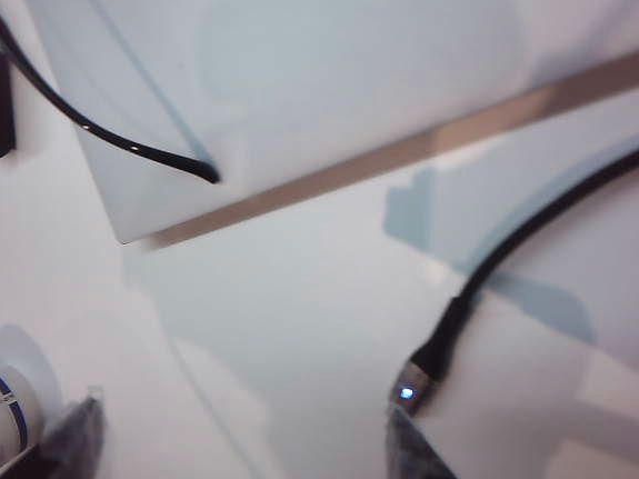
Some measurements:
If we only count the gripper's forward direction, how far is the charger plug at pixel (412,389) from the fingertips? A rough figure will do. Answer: About 0.04 meters.
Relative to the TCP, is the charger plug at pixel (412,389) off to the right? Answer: yes
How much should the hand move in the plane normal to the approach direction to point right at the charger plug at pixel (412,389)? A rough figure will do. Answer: Right 0.04 meters, down 0.04 meters.
